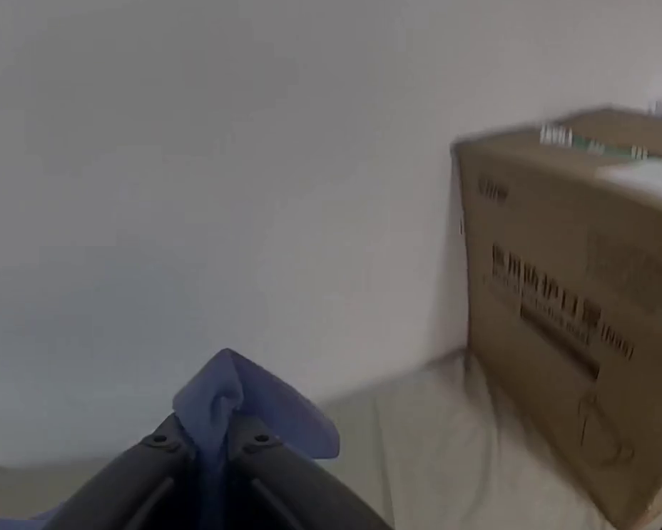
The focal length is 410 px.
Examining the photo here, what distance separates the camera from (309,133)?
0.69 meters

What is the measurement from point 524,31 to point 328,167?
554 mm

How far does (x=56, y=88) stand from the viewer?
0.52m

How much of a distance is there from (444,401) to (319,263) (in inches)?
16.05

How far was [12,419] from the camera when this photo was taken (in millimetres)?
700

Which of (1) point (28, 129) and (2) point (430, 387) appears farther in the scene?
(2) point (430, 387)

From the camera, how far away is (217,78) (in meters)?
0.61

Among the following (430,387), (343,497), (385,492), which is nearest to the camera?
(343,497)

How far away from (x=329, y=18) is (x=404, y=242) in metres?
0.45

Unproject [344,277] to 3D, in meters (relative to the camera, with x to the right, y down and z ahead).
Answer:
(0.029, 0.026, 0.820)

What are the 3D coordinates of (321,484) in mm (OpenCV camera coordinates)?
(0, 44, 76)

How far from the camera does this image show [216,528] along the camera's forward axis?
0.282ft

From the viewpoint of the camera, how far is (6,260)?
58.4cm

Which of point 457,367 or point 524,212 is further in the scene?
point 457,367

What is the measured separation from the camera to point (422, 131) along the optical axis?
76.2 cm

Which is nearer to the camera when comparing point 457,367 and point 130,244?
point 130,244

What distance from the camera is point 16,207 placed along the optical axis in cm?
55.9

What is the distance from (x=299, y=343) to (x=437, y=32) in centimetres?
68.0

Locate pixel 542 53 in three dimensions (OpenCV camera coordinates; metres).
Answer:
(0.509, -0.448, 0.780)

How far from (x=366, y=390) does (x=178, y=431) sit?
872 millimetres

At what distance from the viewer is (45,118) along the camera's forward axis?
52.8cm

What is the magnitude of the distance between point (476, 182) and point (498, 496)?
1.867 ft

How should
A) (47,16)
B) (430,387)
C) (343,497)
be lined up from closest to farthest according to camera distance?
(343,497) < (47,16) < (430,387)
